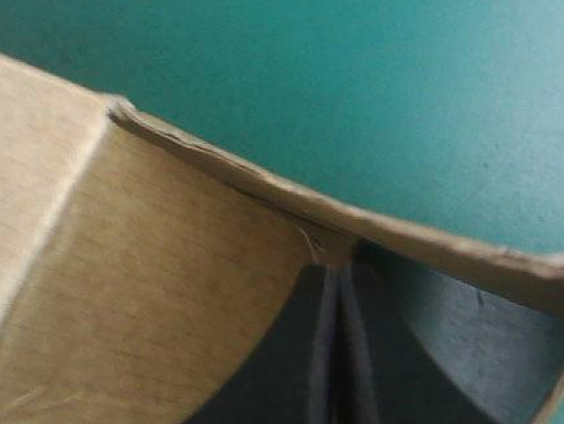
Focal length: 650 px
sensor-to-surface at (299,342) distance: 92 mm
larger camera distance the surface at (127,19) or the surface at (424,200): the surface at (127,19)
lens-to-surface at (361,175) distance: 310 mm
spatial distance the surface at (127,19) to the surface at (307,181): 149 mm
depth reading for the surface at (307,181): 321 mm
the surface at (514,388) depth value: 276 mm
the surface at (476,230) depth from viewpoint: 285 mm
